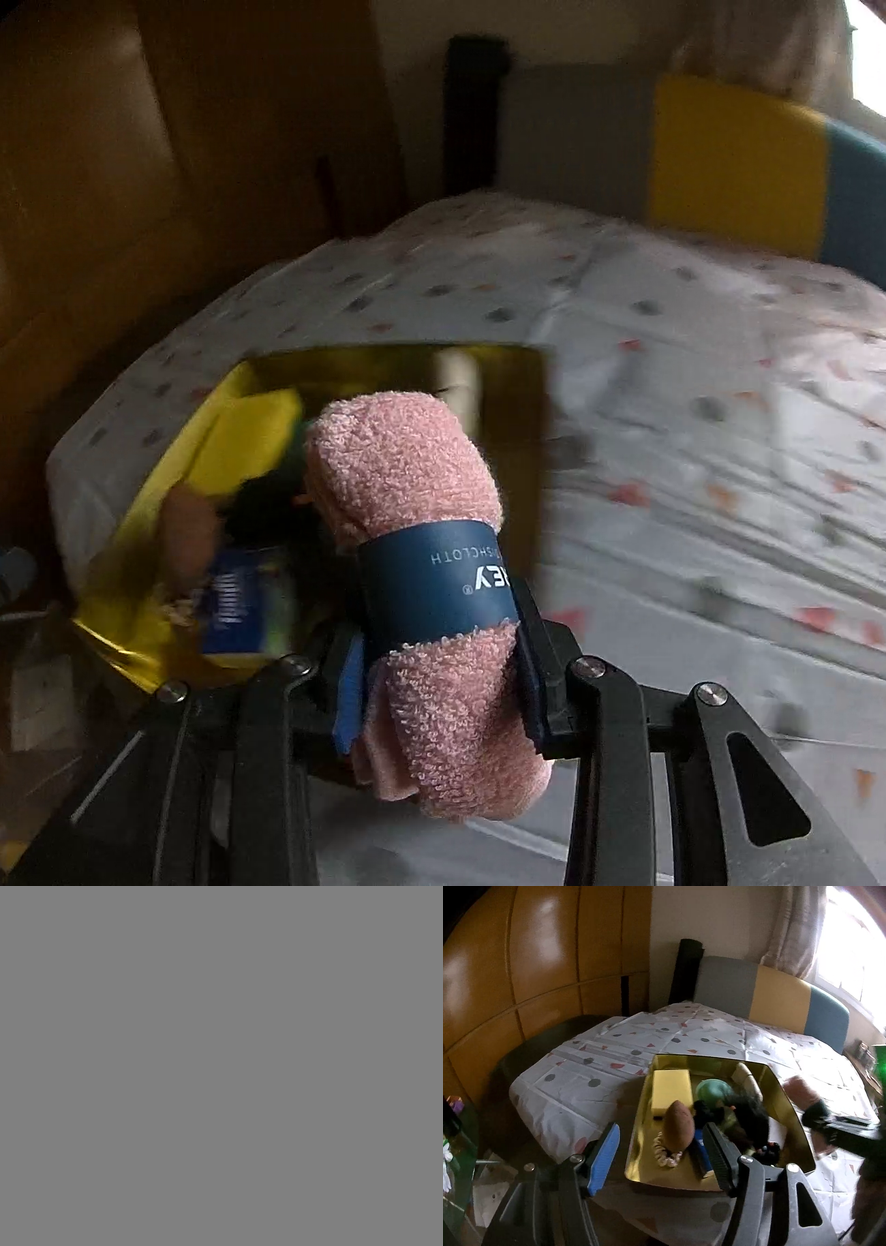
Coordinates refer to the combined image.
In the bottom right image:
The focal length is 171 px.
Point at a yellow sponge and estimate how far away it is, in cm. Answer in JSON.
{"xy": [670, 1090], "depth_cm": 29.9}
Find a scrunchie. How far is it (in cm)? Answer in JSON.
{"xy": [664, 1156], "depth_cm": 21.4}
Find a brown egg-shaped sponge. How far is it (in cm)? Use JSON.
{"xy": [680, 1125], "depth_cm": 21.3}
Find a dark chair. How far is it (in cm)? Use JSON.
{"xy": [534, 1049], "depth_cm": 49.0}
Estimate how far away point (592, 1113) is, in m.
0.288
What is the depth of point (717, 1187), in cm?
19.0
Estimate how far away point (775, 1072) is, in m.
0.416
